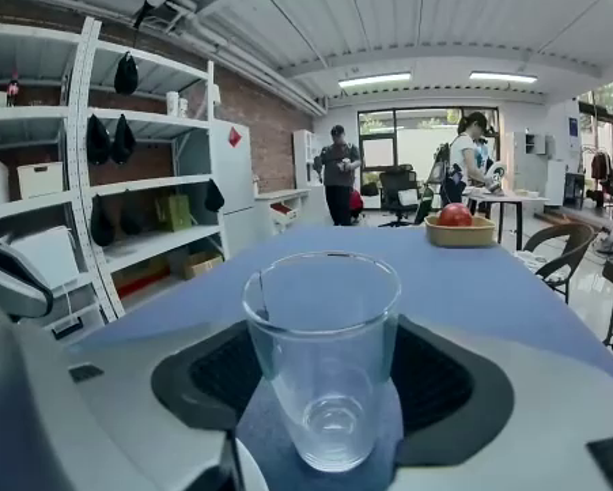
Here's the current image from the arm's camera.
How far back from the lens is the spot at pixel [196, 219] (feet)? 6
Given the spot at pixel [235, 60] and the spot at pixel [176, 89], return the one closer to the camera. spot at pixel [176, 89]
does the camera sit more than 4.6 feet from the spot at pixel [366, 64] yep
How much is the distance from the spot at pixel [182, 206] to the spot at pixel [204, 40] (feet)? 6
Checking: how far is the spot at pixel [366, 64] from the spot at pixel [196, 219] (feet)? 12
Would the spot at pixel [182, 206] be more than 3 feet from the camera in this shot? yep
